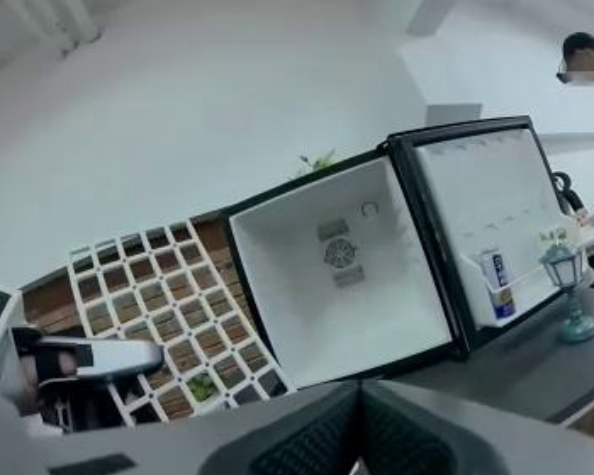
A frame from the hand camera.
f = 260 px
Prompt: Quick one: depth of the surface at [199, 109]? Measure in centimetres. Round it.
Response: That's 115 cm.

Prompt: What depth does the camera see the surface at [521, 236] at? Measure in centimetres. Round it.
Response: Depth: 39 cm.

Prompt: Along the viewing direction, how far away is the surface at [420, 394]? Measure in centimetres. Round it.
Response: Around 8 cm.

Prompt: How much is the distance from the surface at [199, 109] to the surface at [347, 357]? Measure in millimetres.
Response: The distance is about 1201 mm.

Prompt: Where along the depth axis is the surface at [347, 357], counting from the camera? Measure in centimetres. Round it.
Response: About 58 cm from the camera.

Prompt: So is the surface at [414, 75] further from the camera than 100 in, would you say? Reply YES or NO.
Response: NO.

